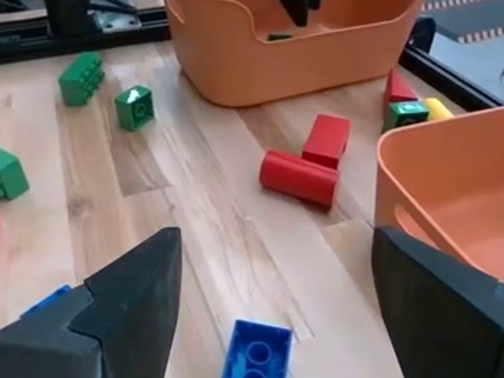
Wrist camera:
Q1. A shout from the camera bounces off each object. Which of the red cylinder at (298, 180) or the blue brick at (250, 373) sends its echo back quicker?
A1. The blue brick

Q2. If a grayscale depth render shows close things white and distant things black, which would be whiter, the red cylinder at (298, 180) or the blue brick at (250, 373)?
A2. The blue brick

